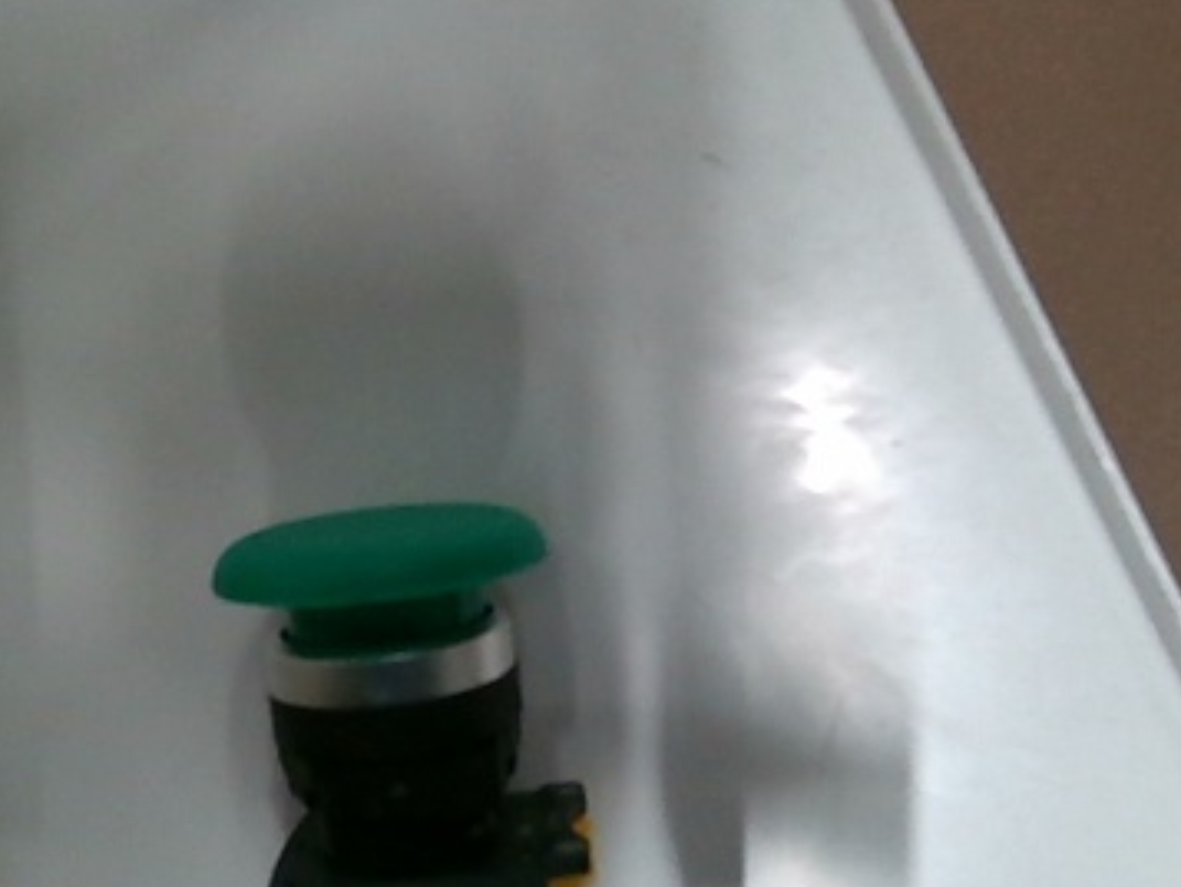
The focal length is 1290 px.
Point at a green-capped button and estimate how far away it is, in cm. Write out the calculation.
Position in the image: (372, 584)
Opposite edges: (220, 595), (527, 567)
Size in the image = √((527 − 220)² + (595 − 567)²) = 308 px
Physical size ≈ 3.9 cm
Depth = focal length × physical size ÷ size in the image = 1290 × 3.9 ÷ 308 = 16.3 cm
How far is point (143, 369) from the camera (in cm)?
19.0
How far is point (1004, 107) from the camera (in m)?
0.20
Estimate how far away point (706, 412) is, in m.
0.18
